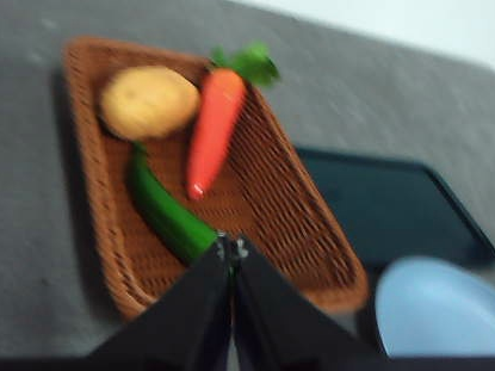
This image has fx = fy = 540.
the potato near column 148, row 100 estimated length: 9 cm
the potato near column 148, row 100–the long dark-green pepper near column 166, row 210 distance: 10 cm
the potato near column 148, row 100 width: 6 cm
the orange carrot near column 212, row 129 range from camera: 48 cm
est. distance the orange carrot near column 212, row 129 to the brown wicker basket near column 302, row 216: 11 cm
